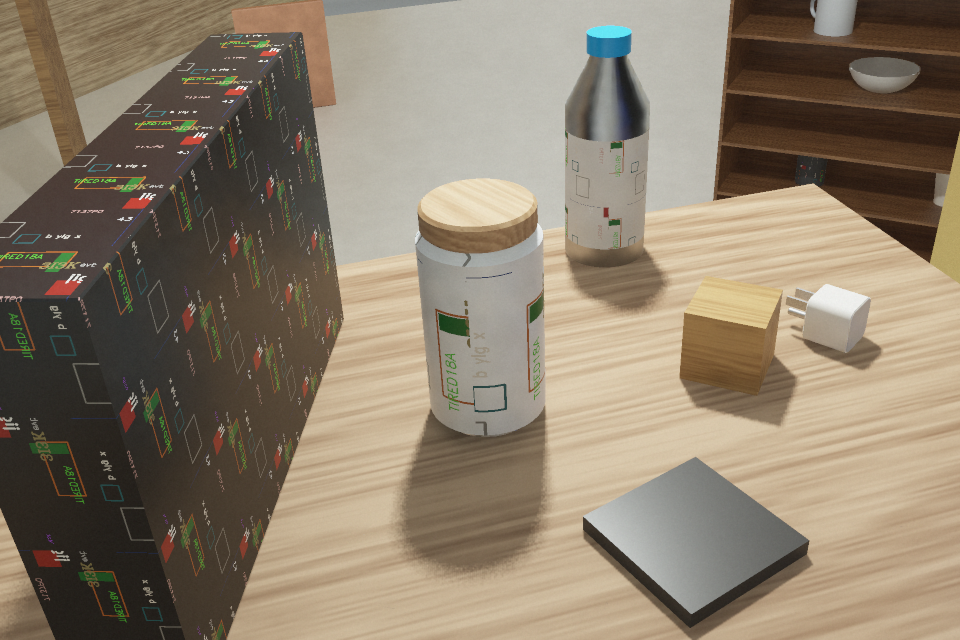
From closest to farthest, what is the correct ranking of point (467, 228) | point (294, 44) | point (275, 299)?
point (467, 228) < point (275, 299) < point (294, 44)

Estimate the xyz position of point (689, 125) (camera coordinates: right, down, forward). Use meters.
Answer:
(0.724, -0.672, 3.324)

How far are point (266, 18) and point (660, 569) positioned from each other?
3349mm

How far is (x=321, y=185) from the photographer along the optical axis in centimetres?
59.9

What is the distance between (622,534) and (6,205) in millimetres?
3035

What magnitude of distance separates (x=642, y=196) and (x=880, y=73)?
6.426 ft

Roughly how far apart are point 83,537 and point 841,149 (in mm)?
2319

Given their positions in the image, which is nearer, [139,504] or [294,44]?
[139,504]

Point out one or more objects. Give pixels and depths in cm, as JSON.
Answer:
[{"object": "tile", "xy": [694, 539], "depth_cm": 45.7}, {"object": "charger", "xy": [831, 316], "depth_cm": 58.8}]

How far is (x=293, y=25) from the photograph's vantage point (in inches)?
137.41

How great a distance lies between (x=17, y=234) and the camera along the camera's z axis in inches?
13.50

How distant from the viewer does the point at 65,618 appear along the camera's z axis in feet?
1.26

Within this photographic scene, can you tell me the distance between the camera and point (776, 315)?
0.57m

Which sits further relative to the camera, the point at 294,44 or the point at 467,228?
the point at 294,44

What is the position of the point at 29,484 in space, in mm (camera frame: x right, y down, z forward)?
(-162, 59, 345)

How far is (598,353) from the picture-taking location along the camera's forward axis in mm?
610

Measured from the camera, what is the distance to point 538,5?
4807 mm

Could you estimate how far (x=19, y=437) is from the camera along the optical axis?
1.093 feet
